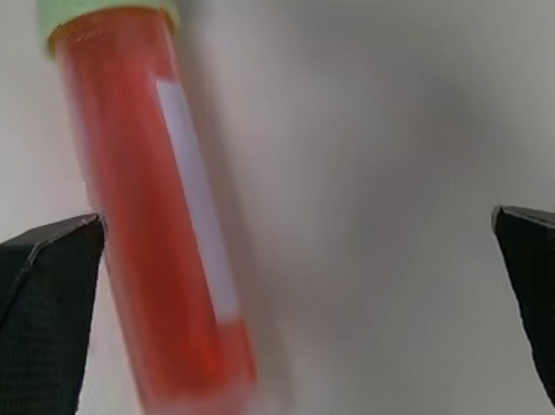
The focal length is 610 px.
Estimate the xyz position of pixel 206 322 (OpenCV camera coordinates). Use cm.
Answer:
(-1.7, 2.7, 14.3)

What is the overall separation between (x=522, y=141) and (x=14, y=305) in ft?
0.495

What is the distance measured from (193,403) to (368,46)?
11.0 centimetres

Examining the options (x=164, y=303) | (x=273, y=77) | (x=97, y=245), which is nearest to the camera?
(x=97, y=245)

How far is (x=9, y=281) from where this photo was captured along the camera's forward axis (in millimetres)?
69

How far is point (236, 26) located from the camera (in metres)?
0.171

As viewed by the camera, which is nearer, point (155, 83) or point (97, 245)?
point (97, 245)

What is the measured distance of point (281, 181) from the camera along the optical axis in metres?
0.166

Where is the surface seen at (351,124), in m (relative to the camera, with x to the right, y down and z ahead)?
(0.021, -0.023, 0.172)

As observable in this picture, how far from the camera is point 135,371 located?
14.3 centimetres

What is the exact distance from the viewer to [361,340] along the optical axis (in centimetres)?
16.0

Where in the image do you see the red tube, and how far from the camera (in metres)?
[157,253], 0.141 metres

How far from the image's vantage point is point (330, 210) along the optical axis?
0.547 ft

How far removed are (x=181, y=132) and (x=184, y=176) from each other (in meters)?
0.012

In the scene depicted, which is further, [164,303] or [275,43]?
[275,43]

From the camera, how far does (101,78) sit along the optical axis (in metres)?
0.145

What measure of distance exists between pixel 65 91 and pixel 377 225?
0.090m

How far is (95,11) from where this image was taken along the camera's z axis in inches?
5.77
